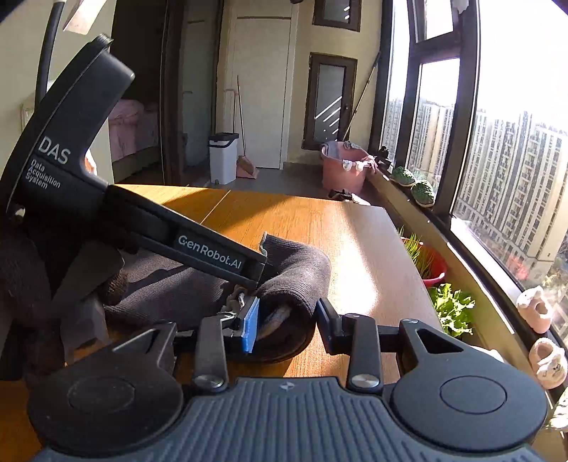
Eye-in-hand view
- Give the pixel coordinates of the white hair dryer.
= Not in frame
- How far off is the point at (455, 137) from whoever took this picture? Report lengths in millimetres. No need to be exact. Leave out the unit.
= 1035
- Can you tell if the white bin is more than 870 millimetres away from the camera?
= Yes
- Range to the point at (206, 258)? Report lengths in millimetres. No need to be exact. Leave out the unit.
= 109
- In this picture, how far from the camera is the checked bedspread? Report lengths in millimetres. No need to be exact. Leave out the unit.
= No checked bedspread visible
